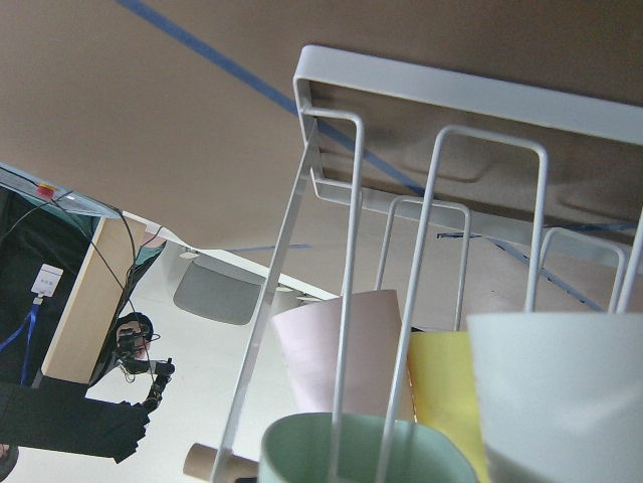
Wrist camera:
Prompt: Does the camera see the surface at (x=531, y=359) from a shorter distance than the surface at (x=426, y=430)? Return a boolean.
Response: True

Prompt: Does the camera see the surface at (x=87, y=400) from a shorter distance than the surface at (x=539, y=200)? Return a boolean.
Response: False

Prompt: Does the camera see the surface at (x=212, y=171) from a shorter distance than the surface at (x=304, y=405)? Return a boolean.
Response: False

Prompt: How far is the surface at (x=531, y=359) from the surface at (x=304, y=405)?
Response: 14 cm.

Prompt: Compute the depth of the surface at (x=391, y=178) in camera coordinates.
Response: 27 cm.

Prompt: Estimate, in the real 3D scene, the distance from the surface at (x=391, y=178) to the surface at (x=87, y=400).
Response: 109 cm.

